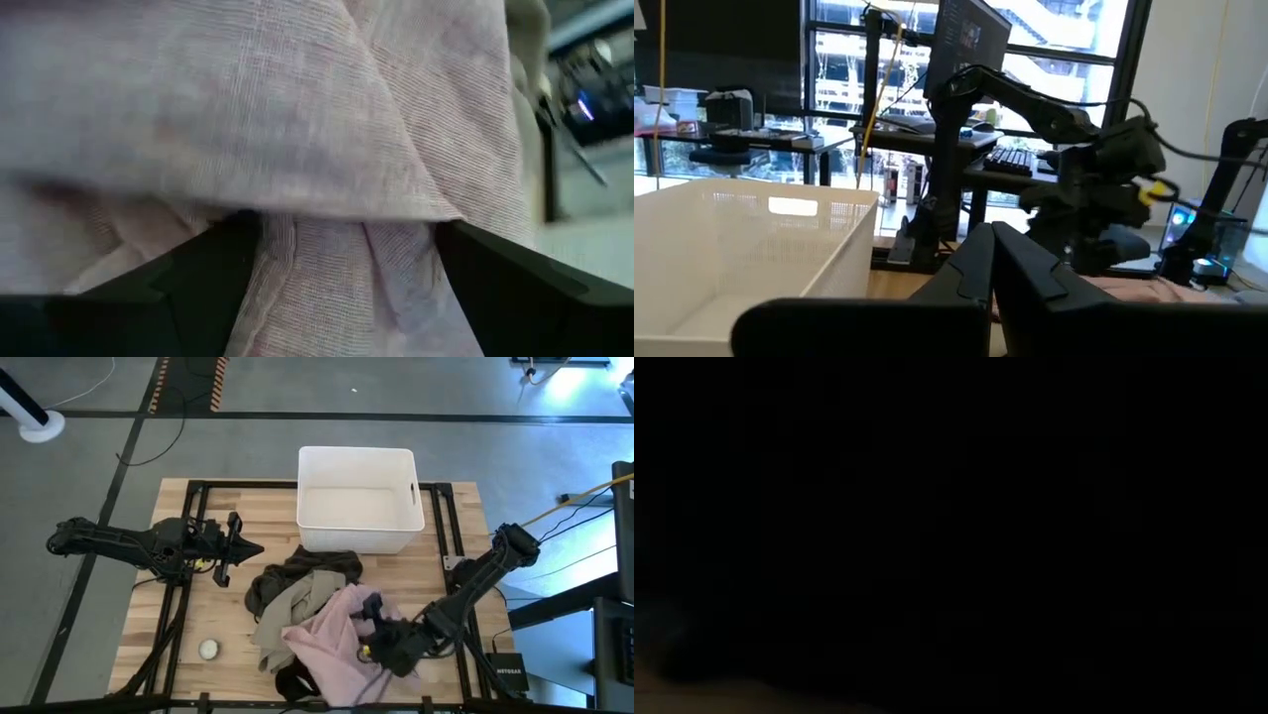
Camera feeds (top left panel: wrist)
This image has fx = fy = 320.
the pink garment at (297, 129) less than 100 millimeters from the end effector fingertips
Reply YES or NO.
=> YES
